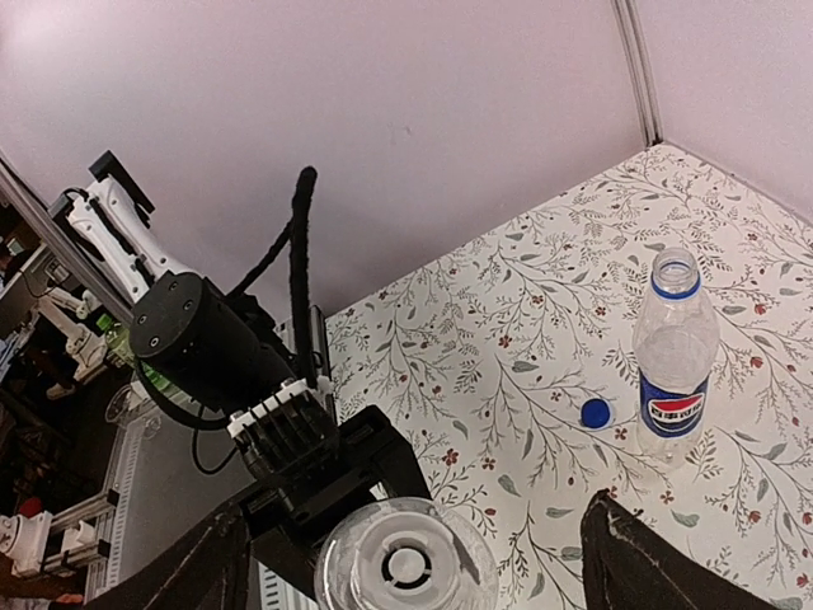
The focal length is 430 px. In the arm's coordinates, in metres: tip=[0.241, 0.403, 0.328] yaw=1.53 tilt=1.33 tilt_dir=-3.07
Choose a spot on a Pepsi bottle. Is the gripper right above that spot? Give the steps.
Pepsi bottle: at (676, 337)
Spot straight below the gripper: (449, 548)
Offset right in the picture ≈ 0.118 m
Offset up in the picture ≈ 0.121 m
Picture right, in the arm's axes = (cos(yaw), sin(yaw)) = (cos(1.53), sin(1.53)) = (0.041, 0.999)
Picture up, in the arm's axes = (-sin(yaw), cos(yaw)) = (-0.999, 0.041)
Move = offset right · picture right + offset up · picture up = 0.118 · (0.041, 0.999) + 0.121 · (-0.999, 0.041) = (-0.116, 0.123) m
Goal = tip + move = (0.241, 0.403) + (-0.116, 0.123) = (0.125, 0.526) m
Length of the move = √((-0.116)² + 0.123²) = 0.169 m
Lined up (within 0.02 m)? 0.169 ≥ 0.02, so no
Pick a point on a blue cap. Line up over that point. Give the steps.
Blue cap: at (597, 413)
Spot straight below the gripper: (449, 548)
Offset right in the picture ≈ 0.067 m
Offset up in the picture ≈ 0.195 m
Picture right, in the arm's axes = (cos(yaw), sin(yaw)) = (cos(1.53), sin(1.53)) = (0.041, 0.999)
Picture up, in the arm's axes = (-sin(yaw), cos(yaw)) = (-0.999, 0.041)
Move = offset right · picture right + offset up · picture up = 0.067 · (0.041, 0.999) + 0.195 · (-0.999, 0.041) = (-0.192, 0.075) m
Goal = tip + move = (0.241, 0.403) + (-0.192, 0.075) = (0.049, 0.478) m
Length of the move = √((-0.192)² + 0.075²) = 0.206 m
Already lined up (within 0.02 m)? 0.206 ≥ 0.02, so no
